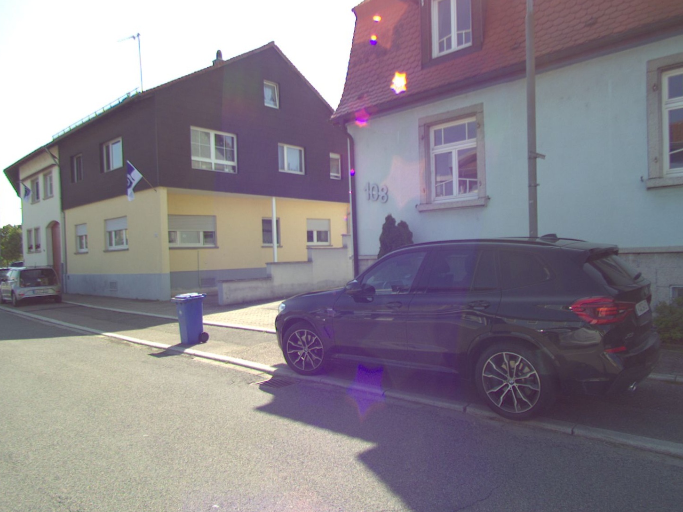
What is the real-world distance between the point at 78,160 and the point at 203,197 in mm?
7757

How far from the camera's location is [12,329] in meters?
12.0

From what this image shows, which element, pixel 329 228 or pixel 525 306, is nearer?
pixel 525 306

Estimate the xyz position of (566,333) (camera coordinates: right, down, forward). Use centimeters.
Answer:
(192, 65, 404)

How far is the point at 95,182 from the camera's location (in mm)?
20563

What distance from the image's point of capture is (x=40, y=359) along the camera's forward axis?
7.95 m

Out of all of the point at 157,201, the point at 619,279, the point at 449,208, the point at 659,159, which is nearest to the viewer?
the point at 619,279

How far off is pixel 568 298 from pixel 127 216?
59.9 feet

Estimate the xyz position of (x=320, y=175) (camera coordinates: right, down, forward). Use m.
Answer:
(-1.04, -3.85, 23.03)

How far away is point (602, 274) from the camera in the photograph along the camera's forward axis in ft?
13.1

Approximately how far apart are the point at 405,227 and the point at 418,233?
34 cm

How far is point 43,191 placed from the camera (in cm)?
2549

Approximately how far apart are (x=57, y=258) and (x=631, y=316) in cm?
2751

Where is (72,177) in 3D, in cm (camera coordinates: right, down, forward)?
(-1304, -367, 2256)

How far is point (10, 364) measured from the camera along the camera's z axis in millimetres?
7502

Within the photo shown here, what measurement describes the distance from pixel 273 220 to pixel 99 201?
7620mm

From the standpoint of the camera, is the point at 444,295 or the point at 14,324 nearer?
the point at 444,295

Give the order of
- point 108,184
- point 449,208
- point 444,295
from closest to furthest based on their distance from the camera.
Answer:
point 444,295
point 449,208
point 108,184

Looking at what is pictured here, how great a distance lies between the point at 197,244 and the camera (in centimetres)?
2414

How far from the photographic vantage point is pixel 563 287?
408 cm

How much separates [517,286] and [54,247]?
27184 millimetres

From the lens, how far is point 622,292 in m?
3.84

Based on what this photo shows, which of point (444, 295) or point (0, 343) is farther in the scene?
point (0, 343)
